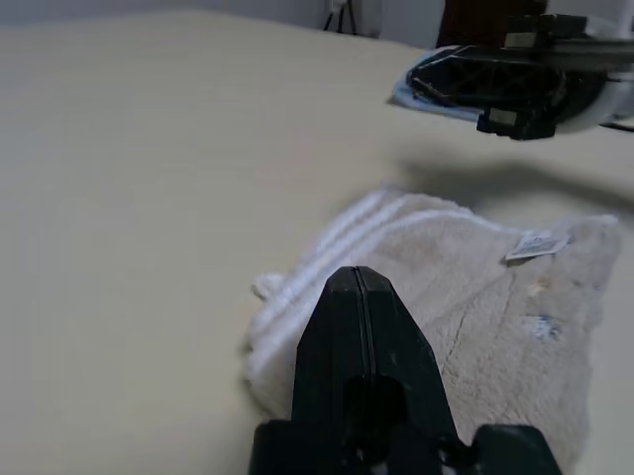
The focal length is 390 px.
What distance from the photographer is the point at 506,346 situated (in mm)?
132

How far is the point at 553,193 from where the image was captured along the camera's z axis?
0.310 m

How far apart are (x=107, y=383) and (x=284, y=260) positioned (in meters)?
0.105

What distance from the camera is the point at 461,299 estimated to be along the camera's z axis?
0.483 ft

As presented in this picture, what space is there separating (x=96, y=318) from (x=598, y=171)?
40.8 cm

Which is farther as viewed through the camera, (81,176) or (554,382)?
(81,176)

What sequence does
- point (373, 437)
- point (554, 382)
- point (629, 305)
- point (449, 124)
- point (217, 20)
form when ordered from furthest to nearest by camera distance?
point (217, 20) > point (449, 124) > point (629, 305) > point (554, 382) > point (373, 437)

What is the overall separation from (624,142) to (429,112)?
0.674 ft

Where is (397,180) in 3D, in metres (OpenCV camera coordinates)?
(0.064, -0.051, 0.314)

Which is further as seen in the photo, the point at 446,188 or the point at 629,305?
the point at 446,188

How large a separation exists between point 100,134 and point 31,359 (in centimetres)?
25.8

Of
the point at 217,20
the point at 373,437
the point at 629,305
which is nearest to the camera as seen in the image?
the point at 373,437

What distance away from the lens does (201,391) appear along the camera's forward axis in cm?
15.5

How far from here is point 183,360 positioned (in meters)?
0.168

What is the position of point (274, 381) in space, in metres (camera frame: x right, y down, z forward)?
(-0.015, 0.049, 0.139)

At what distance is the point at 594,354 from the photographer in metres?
0.184

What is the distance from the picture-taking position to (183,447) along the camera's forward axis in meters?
0.137

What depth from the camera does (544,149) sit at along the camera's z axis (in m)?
0.382

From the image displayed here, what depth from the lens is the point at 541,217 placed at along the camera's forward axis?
0.916 feet

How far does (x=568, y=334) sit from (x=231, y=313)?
0.142 m

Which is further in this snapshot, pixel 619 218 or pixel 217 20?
pixel 217 20

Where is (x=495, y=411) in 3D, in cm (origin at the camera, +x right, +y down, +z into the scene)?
(5.4, 5.1, 11.8)

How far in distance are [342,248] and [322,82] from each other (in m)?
0.427
